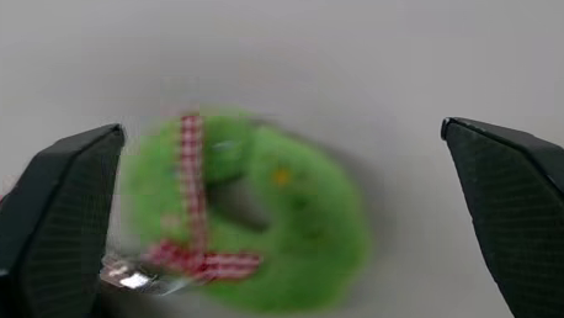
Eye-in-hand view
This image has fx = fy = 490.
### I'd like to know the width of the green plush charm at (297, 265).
It measures about 6 cm.

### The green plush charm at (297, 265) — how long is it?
8 cm.

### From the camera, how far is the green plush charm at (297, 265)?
14 cm or so.

